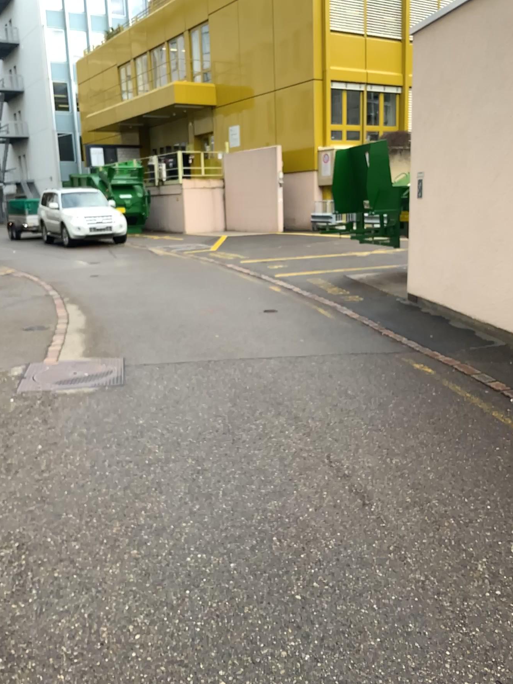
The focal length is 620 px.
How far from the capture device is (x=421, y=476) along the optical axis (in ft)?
11.3

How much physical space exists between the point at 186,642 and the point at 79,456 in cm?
170

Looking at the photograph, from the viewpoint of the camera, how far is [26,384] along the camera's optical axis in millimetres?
4833

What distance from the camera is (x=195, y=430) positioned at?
13.2ft

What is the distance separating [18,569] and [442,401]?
10.1ft

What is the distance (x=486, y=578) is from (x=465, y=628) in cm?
34

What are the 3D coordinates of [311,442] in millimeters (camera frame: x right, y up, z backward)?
(342, -624, -3894)

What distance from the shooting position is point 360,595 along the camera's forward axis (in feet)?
8.09

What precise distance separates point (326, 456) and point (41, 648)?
1943 millimetres

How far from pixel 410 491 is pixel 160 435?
158cm

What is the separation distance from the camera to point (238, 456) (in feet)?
12.1

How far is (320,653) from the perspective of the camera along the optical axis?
217 cm

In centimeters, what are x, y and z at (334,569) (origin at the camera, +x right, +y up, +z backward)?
(33, -95, -262)

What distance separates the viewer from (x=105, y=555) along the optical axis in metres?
2.72

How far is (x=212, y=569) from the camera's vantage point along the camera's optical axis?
2.62m

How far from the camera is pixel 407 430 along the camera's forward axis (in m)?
4.07

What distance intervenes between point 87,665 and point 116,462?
1554mm

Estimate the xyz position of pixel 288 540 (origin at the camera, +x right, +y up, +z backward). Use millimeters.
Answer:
(143, -896, -2826)
